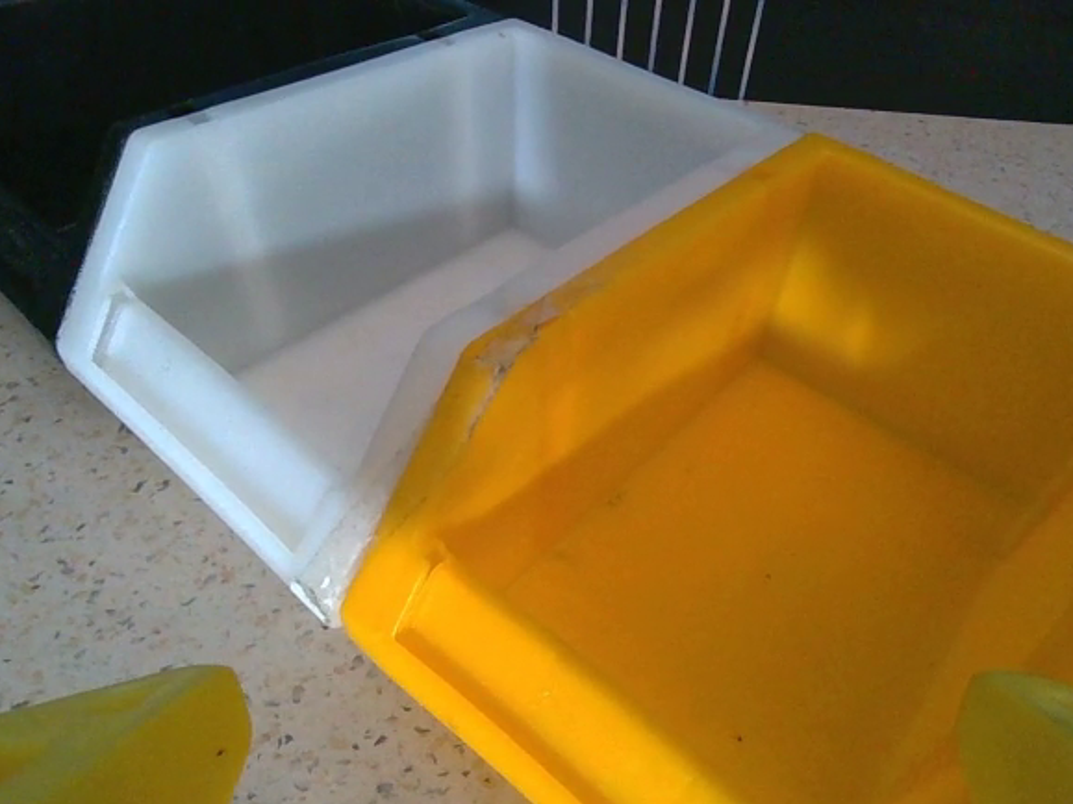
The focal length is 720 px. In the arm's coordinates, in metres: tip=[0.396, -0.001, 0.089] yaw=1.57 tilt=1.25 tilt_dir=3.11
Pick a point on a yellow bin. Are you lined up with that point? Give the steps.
Yellow bin: pixel (831, 454)
Going straight down, the gripper lands at: (582, 786)
Gap right in the image ~ 0.080 m
Gap up in the image ~ 0.119 m
Image right, in the arm's axes = (cos(yaw), sin(yaw)) = (cos(1.57), sin(1.57)) = (0.001, 1.000)
Image up, in the arm's axes = (-sin(yaw), cos(yaw)) = (-1.000, 0.001)
Move = gap right * image right + gap up * image up = 0.080 * (0.001, 1.000) + 0.119 * (-1.000, 0.001) = (-0.119, 0.080) m
Goal = tip + move = (0.396, -0.001) + (-0.119, 0.080) = (0.277, 0.079) m
Length of the move = sqrt((-0.119)**2 + 0.080**2) = 0.143 m
Lined up (within 0.02 m)? 0.143 >= 0.02, so no
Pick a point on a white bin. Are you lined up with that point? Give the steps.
White bin: pixel (286, 239)
Going straight down, the gripper lands at: (582, 786)
Gap right in the image ~ -0.097 m
Gap up in the image ~ 0.161 m
Image right, in the arm's axes = (cos(yaw), sin(yaw)) = (cos(1.57), sin(1.57)) = (0.001, 1.000)
Image up, in the arm's axes = (-sin(yaw), cos(yaw)) = (-1.000, 0.001)
Move = gap right * image right + gap up * image up = -0.097 * (0.001, 1.000) + 0.161 * (-1.000, 0.001) = (-0.161, -0.097) m
Goal = tip + move = (0.396, -0.001) + (-0.161, -0.097) = (0.235, -0.098) m
Length of the move = sqrt((-0.161)**2 + (-0.097)**2) = 0.188 m
Lined up (within 0.02 m)? 0.188 >= 0.02, so no
